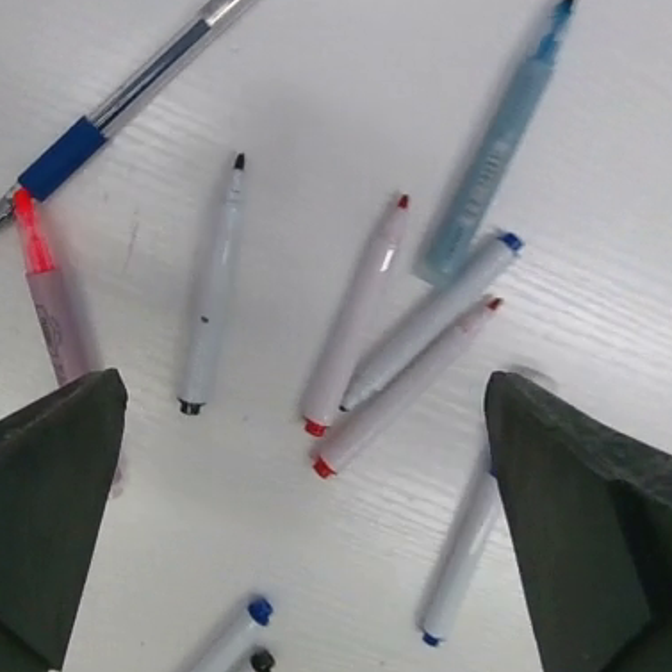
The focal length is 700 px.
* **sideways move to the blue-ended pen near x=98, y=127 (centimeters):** 7 to the left
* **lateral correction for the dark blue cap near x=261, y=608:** left
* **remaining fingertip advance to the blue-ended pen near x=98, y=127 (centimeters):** 10
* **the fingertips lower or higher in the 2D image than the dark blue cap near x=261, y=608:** higher
